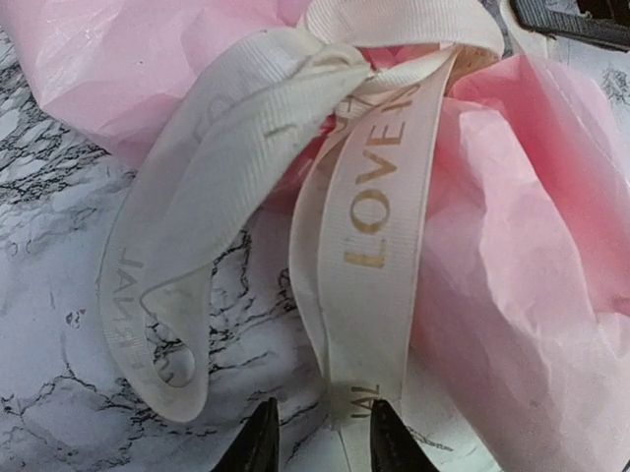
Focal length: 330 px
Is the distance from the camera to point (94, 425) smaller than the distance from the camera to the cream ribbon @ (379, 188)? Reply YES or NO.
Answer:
NO
